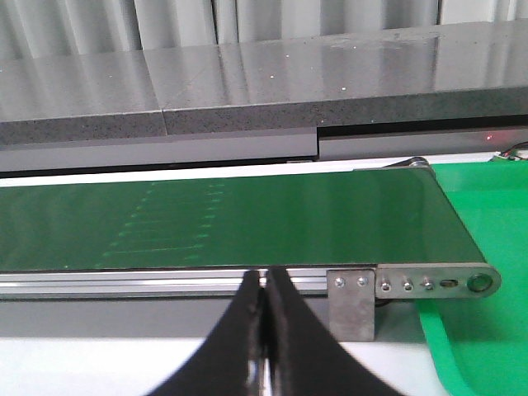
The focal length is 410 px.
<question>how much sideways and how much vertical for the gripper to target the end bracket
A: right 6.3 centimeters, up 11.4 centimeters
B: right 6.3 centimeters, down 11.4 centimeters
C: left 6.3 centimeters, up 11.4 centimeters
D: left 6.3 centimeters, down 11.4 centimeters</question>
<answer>B</answer>
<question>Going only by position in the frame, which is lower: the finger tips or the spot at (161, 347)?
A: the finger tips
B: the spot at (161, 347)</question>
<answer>B</answer>
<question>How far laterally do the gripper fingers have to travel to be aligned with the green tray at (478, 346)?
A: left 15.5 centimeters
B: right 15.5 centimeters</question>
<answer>B</answer>
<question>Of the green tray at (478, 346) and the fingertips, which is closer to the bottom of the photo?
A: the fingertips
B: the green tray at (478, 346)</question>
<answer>B</answer>
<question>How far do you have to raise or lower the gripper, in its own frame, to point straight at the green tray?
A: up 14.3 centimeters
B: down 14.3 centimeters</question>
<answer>B</answer>
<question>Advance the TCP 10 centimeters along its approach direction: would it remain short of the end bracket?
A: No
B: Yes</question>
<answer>B</answer>
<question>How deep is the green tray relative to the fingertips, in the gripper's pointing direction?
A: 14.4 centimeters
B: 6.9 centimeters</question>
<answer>A</answer>
